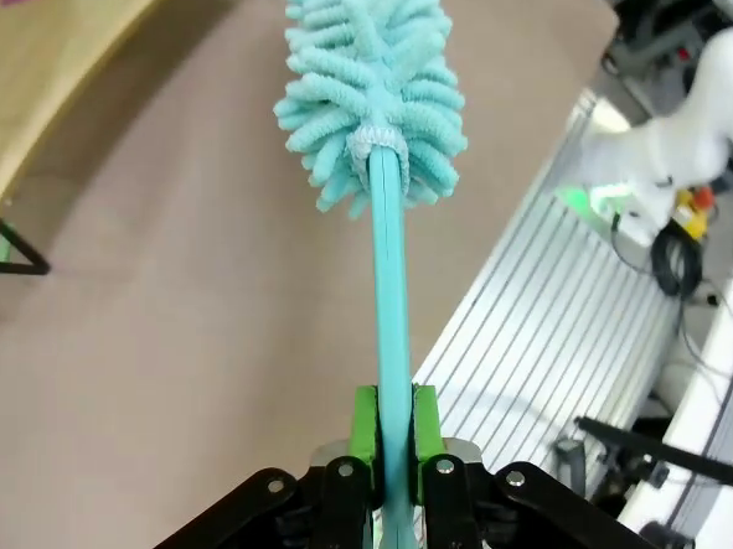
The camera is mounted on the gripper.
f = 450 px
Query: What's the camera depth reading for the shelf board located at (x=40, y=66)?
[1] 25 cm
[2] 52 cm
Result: [1] 25 cm
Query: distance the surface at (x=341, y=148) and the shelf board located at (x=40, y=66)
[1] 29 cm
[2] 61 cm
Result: [1] 29 cm
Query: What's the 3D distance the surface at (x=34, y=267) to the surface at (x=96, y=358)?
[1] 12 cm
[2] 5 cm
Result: [1] 12 cm
